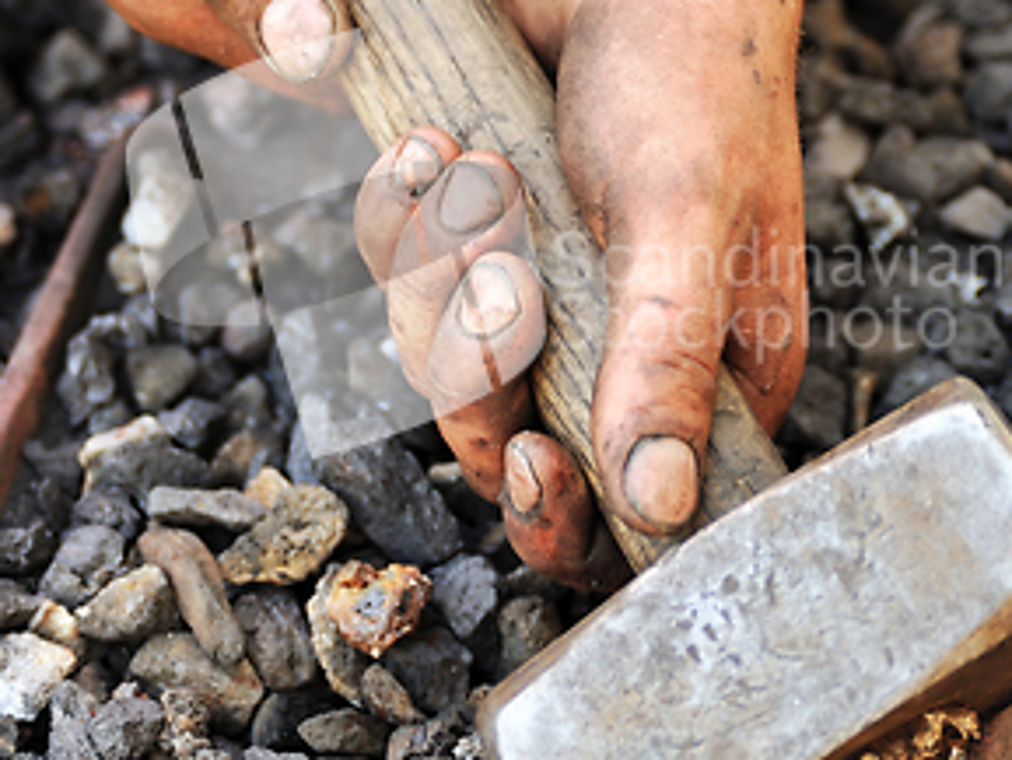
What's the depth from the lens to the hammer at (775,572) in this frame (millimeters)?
About 411 millimeters from the camera.
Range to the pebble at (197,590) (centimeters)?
It's roughly 49.4 centimeters from the lens.
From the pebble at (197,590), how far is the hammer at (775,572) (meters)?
Close to 0.150 meters.
